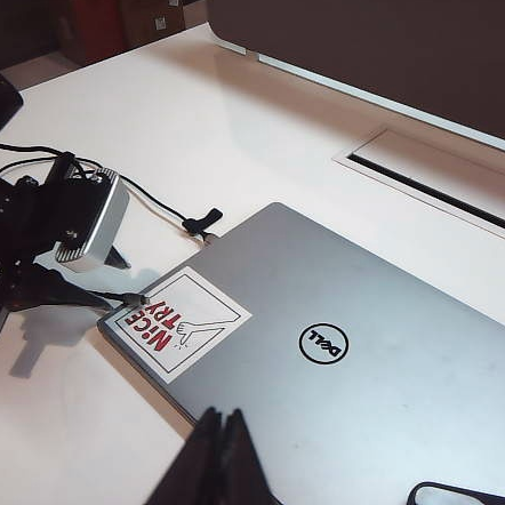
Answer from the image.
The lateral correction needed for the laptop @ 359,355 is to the right.
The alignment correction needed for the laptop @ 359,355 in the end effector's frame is 7.1 centimetres right and 22.1 centimetres down.
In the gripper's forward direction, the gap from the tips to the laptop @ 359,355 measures 24.0 centimetres.
